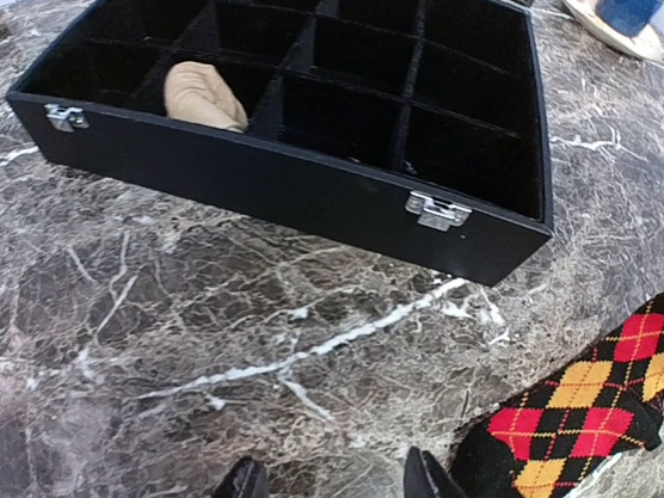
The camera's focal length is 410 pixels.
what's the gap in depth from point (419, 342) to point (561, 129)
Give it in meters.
0.099 metres
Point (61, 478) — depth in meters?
0.178 metres
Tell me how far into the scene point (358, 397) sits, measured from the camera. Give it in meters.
0.221 metres
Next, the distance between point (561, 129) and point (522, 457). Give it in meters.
0.293 metres
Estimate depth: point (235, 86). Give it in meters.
0.273 metres
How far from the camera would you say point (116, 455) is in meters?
0.191 metres
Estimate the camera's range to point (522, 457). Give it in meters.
0.200 metres
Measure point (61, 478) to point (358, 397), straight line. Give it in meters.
0.186 metres
